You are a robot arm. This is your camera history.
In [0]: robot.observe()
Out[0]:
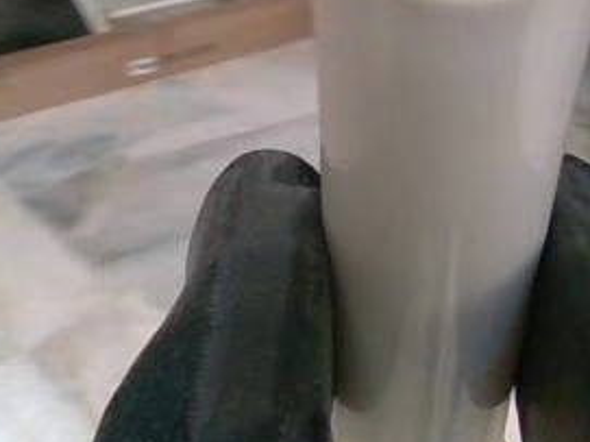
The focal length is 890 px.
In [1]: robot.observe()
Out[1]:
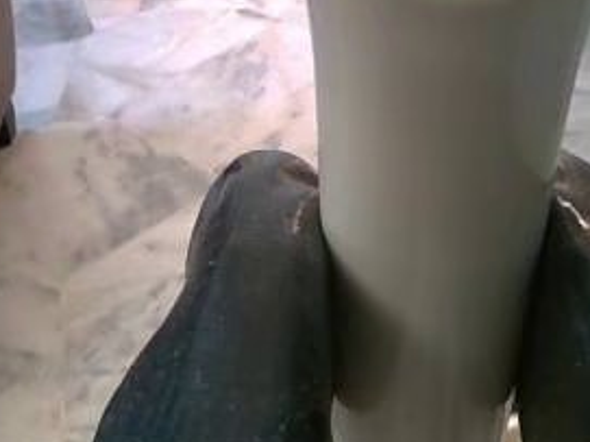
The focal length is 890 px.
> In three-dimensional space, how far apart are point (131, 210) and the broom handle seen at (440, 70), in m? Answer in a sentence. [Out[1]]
The real-world distance between point (131, 210) and the broom handle seen at (440, 70) is approximately 1.318m.
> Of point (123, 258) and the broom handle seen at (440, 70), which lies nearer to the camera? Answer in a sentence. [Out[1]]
When point (123, 258) and the broom handle seen at (440, 70) are compared by distance to the camera, the closer is the broom handle seen at (440, 70).
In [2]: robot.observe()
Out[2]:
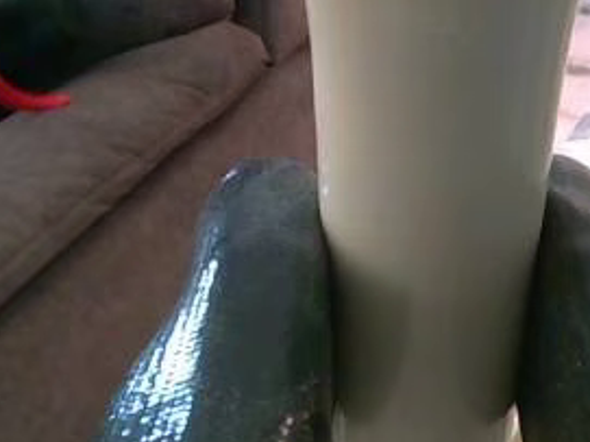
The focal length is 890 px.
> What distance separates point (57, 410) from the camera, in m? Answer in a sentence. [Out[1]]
From the lens, point (57, 410) is about 1.077m away.
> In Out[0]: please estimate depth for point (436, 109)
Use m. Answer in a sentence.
The distance from the camera to point (436, 109) is 0.065m.
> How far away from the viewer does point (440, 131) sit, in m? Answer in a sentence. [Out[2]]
Point (440, 131) has a depth from the camera of 0.069m.
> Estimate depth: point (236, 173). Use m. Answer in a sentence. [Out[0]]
Measured from the camera, point (236, 173) is 0.109m away.
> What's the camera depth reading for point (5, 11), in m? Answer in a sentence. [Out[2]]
From the look of it, point (5, 11) is 0.845m from the camera.
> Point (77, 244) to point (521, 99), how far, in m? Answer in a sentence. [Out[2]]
The straight-line distance between point (77, 244) and point (521, 99) is 0.762m.
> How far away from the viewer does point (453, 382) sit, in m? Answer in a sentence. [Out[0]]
Measured from the camera, point (453, 382) is 0.085m away.
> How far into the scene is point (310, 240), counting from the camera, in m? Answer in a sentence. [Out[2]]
Point (310, 240) lies at roughly 0.081m from the camera.
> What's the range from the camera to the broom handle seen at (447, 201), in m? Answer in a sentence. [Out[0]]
The distance between the camera and the broom handle seen at (447, 201) comes out to 0.070m.
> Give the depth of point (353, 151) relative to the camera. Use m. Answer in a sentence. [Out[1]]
Point (353, 151) has a depth from the camera of 0.072m.
